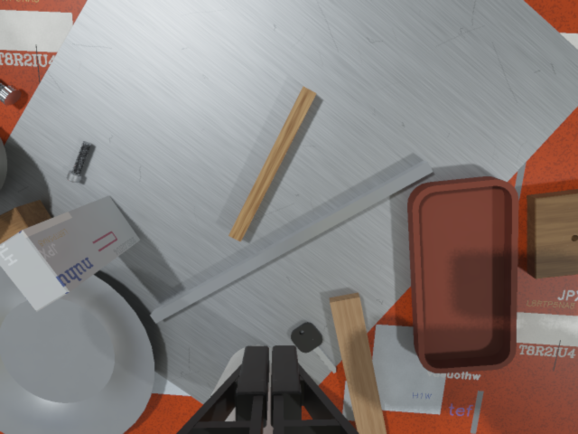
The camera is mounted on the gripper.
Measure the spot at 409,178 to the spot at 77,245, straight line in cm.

22.2 cm

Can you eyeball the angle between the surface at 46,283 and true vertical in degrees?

90 degrees

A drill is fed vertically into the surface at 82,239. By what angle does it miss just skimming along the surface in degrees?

0 degrees

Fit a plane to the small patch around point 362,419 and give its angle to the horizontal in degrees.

0 degrees

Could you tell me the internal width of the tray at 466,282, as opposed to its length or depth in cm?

6.3 cm

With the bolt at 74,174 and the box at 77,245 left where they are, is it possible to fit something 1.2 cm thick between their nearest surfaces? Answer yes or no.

Yes

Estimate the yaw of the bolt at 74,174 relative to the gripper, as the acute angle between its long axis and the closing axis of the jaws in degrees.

63 degrees

